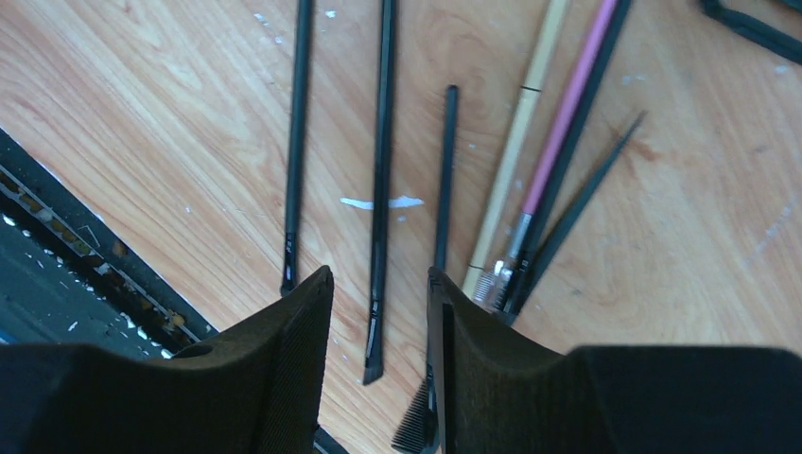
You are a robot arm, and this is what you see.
[request] Scanning the photo bottom row first and moving up, which gets encountered earlier, the glossy black brush at x=374, y=357 or the thin black brush at x=516, y=286?
1. the glossy black brush 2. the thin black brush
[reply] 1.
[request] To tow the thin black brush at x=516, y=286 over to the glossy black brush at x=374, y=357, which way should the robot drag it, left or right?
1. right 2. left
[reply] 2.
[request] For an arm entering from the left edge of the camera's view, which of the glossy black brush at x=374, y=357 or the thin black brush at x=516, y=286 is first in line?
1. the thin black brush 2. the glossy black brush
[reply] 2.
